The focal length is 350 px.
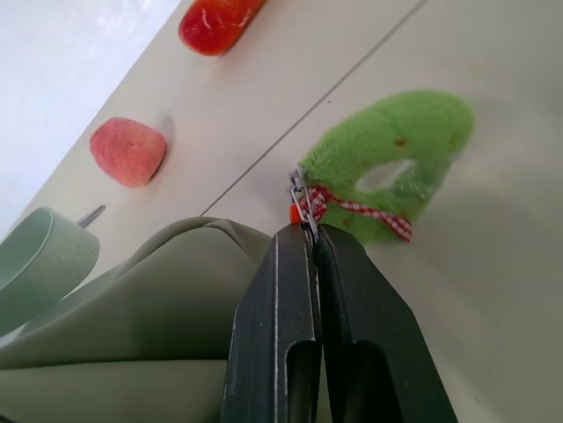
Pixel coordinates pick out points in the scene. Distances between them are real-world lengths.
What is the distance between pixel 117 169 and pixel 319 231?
29.9cm

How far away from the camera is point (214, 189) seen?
263 mm

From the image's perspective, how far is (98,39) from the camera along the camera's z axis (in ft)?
1.836

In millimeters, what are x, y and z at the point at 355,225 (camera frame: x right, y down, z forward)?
(28, 5, 125)

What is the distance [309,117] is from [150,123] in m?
0.240

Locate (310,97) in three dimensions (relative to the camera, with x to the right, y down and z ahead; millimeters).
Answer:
(22, -76, 231)

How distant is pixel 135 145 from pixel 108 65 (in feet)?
1.200

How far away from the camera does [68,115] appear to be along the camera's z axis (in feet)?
2.051

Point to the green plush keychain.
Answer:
(386,168)

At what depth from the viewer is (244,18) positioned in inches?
12.85

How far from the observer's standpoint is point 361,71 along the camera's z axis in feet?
0.683

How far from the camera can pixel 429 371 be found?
0.055 m

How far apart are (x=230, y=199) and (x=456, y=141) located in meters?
0.156

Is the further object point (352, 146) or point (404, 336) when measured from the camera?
point (352, 146)

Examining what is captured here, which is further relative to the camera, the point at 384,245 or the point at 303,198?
the point at 384,245

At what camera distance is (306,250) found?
0.253 feet

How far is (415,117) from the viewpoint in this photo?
0.115 meters

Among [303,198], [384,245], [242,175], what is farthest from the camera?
[242,175]
